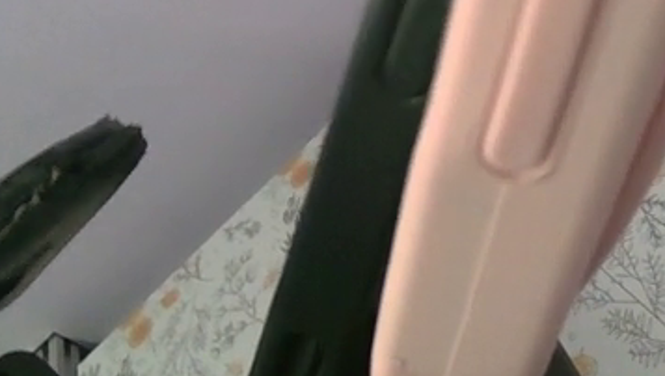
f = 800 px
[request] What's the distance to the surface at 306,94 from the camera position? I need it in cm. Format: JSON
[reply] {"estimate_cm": 81.1}
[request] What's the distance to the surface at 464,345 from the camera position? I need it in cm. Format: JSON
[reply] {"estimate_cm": 5.7}
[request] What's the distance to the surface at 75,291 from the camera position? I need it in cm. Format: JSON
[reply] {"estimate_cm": 85.9}
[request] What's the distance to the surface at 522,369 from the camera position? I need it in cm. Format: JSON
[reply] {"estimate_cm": 5.7}
